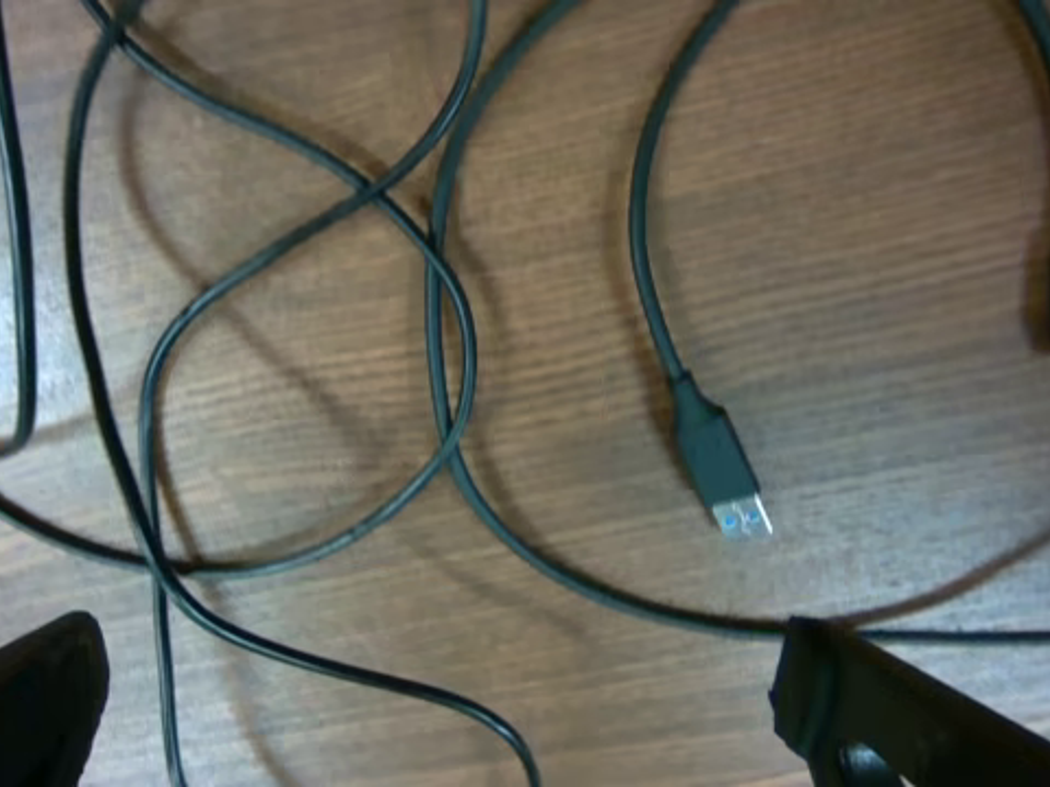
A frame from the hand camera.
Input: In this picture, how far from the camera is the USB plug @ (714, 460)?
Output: Estimated at 180 millimetres.
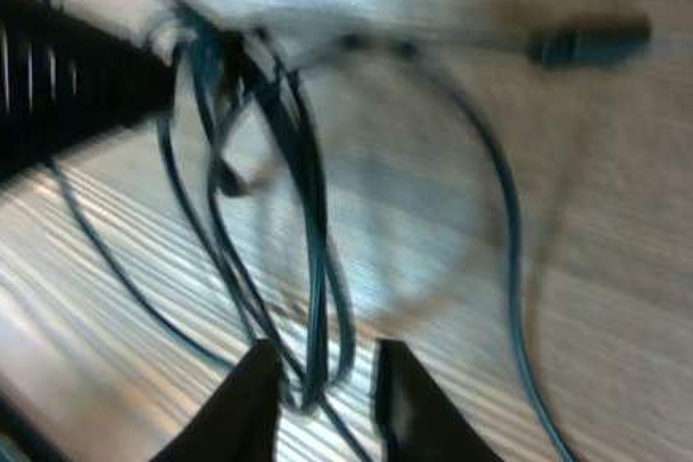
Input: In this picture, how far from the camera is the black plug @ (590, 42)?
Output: Estimated at 134 millimetres.
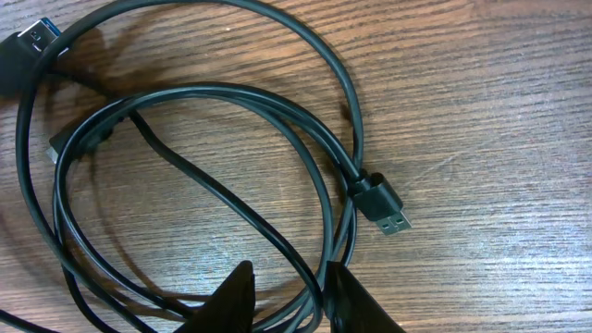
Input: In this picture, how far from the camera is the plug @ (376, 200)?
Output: Estimated at 114 millimetres.
